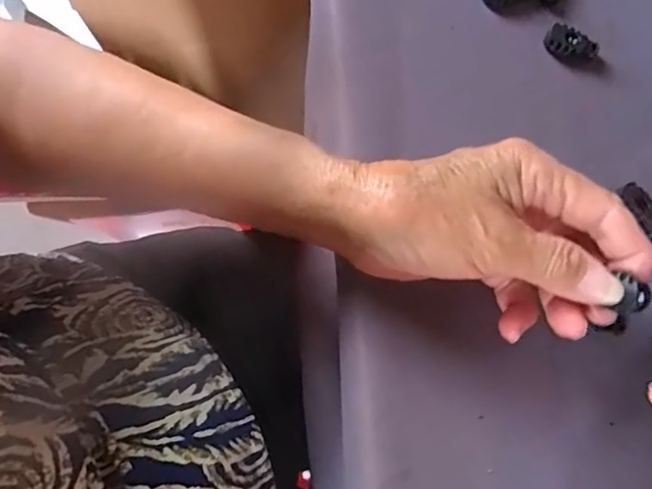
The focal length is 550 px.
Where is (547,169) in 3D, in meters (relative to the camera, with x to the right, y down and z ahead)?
(0.092, -0.031, 0.229)

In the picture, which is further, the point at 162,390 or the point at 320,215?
the point at 162,390

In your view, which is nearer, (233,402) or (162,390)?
(162,390)

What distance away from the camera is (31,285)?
31.8 cm

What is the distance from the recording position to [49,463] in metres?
0.213

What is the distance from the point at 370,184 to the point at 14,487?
17.1 centimetres

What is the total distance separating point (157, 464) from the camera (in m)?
0.266

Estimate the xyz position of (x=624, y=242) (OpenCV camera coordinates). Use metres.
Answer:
(0.123, -0.001, 0.228)

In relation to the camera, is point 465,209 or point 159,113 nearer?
point 465,209

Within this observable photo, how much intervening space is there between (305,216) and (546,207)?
10.2 cm

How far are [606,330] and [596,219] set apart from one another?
0.081m

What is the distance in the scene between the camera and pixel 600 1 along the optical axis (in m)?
0.315

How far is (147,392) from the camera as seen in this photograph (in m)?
0.287

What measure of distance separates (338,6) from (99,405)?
255 millimetres

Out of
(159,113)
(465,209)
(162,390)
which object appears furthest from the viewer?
(162,390)

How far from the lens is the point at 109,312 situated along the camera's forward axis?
1.036 feet

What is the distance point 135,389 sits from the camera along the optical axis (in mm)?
284

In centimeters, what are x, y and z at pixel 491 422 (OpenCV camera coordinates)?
(8.2, 8.9, 27.5)

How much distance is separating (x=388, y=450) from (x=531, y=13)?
9.98 inches

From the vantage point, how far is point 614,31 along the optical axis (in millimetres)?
311

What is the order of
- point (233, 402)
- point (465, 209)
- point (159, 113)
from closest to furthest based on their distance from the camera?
point (465, 209) → point (159, 113) → point (233, 402)

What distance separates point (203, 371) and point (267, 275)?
10.7 centimetres

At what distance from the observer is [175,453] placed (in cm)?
27.5
